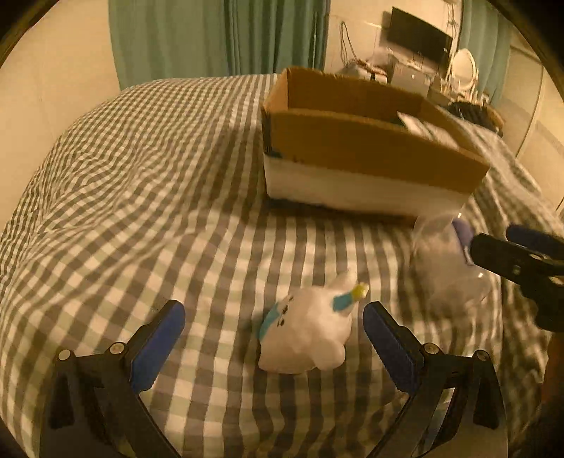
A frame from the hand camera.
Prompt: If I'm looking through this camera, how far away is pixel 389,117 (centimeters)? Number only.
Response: 25.9

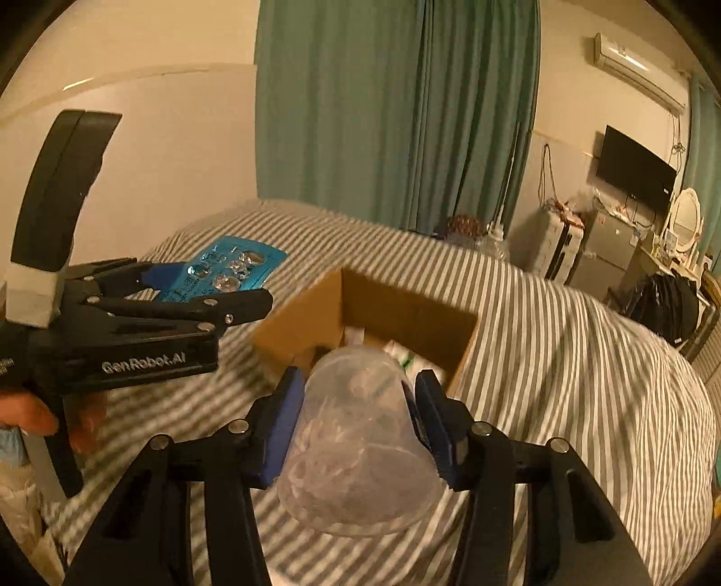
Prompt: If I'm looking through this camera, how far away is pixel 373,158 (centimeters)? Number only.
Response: 155.9

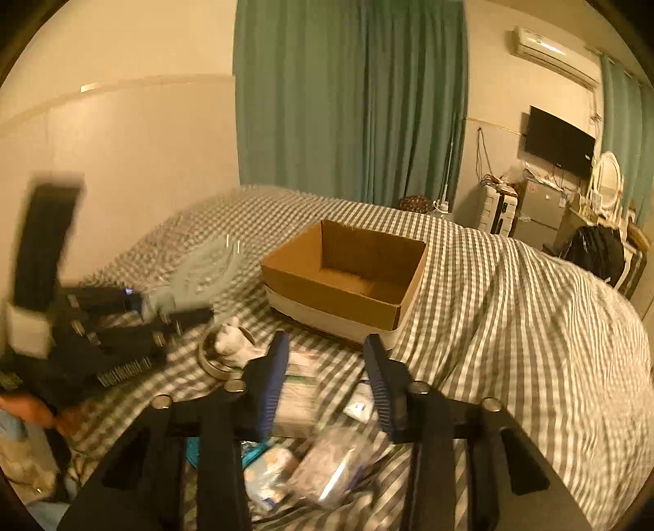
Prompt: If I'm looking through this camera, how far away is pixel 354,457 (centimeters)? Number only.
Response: 21.1

